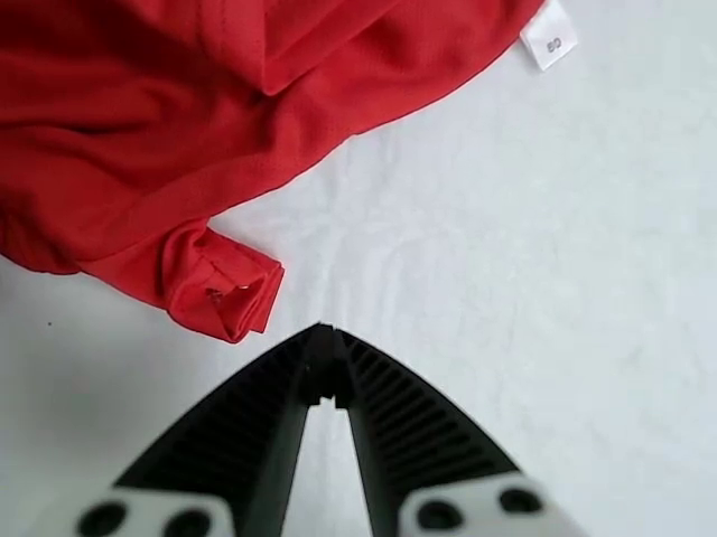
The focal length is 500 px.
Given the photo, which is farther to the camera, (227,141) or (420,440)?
(227,141)

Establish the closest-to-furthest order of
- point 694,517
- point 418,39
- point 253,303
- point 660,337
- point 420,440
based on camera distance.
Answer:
point 420,440 < point 418,39 < point 253,303 < point 660,337 < point 694,517

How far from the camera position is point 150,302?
0.173m

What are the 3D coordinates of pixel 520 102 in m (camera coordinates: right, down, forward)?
(0.054, -0.056, 0.169)

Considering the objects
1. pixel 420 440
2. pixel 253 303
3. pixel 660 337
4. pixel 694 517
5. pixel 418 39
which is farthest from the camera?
pixel 694 517

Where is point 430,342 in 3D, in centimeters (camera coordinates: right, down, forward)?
(2.9, 2.9, 20.1)

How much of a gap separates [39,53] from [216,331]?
0.101 metres

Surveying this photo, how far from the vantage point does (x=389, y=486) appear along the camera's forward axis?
8.2cm

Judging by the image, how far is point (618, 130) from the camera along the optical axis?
0.171m

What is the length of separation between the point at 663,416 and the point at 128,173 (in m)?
0.226

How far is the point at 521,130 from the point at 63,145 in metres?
0.146

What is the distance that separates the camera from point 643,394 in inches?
8.21

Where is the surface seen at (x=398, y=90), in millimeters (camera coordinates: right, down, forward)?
(12, -57, 161)

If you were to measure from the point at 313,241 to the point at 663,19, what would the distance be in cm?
13.5

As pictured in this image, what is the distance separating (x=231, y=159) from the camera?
6.15 inches

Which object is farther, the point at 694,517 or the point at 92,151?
the point at 694,517

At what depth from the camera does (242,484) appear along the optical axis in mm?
81

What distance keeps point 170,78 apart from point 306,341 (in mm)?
98

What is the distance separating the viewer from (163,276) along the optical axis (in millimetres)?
167

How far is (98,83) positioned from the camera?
16.0 centimetres

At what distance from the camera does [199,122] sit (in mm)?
163

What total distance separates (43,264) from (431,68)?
14.7 centimetres

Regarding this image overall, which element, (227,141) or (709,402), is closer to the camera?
(227,141)
